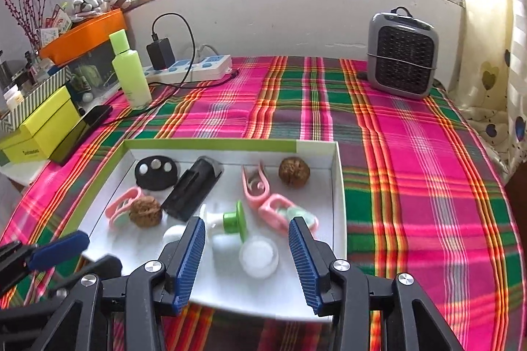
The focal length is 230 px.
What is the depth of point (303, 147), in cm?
19.8
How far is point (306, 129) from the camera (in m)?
0.26
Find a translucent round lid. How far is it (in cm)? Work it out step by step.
Location: (258, 257)
Opposite edges: (238, 257), (279, 257)
Apparent size = 279 - 238 = 41 px
Real size: about 2.8 cm
Distance = focal length * real size / apparent size = 230 * 2.8 / 41 = 15.7 cm
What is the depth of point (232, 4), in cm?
44.7
